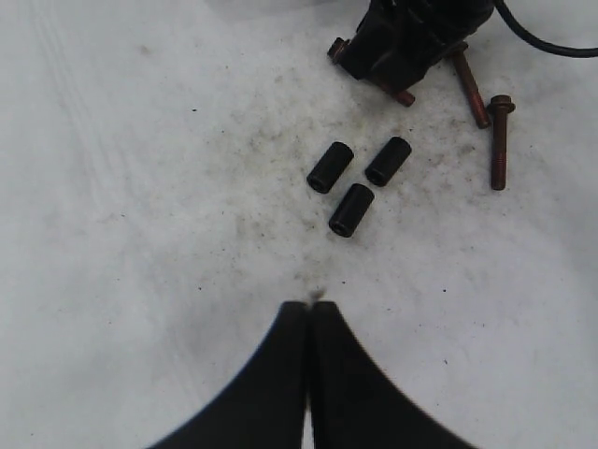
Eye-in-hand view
(1) Tell me how far it is between the point at (149, 170) and the bench at (141, 187). Use cm.
Solution: 1.2cm.
(2) i need the depth for the bench at (141, 187)
(a) 49.7cm
(b) 28.8cm
Solution: (b) 28.8cm
(3) Can you estimate how far the point at (250, 248) is from the point at (178, 235)?
(a) 4.5cm
(b) 39.6cm
(c) 19.2cm
(d) 9.3cm
Solution: (a) 4.5cm
(4) Work out how far the point at (250, 248) is from the camera's viewpoint.
(a) 56.7cm
(b) 29.2cm
Solution: (b) 29.2cm
(5) Distance of the point at (178, 235) from the lens?
(a) 19.9cm
(b) 28.5cm
Solution: (b) 28.5cm
